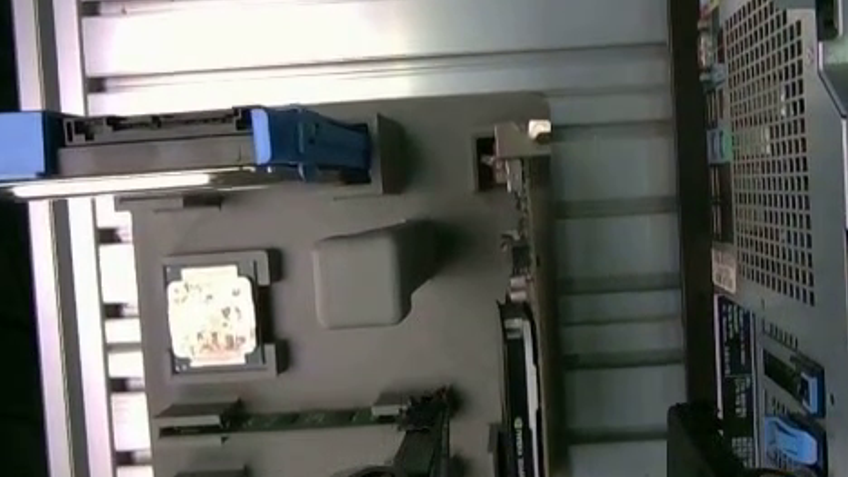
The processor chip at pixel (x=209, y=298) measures 44 mm across.
